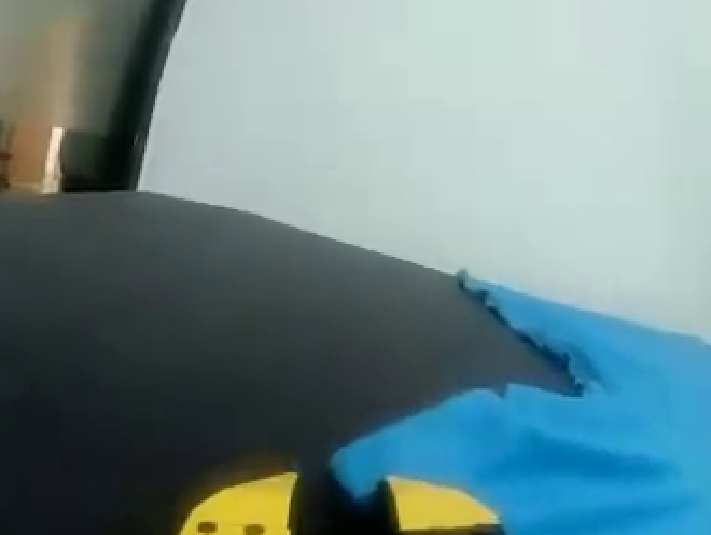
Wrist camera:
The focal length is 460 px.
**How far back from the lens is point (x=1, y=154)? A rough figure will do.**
45 cm

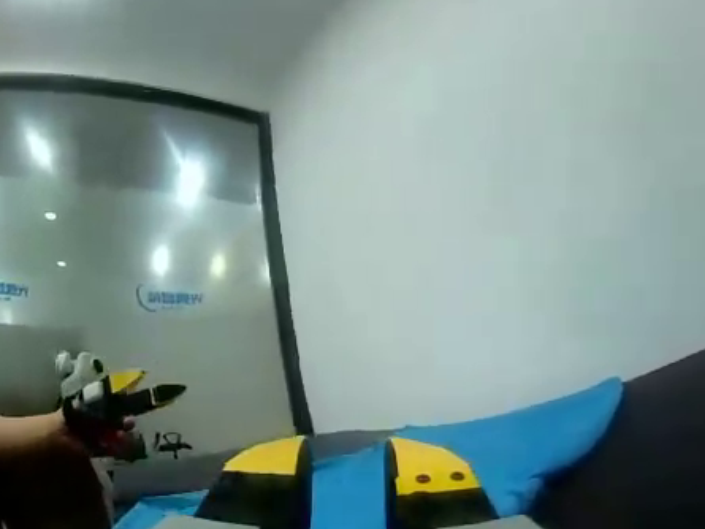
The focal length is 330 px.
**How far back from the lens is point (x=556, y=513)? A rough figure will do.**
14 cm

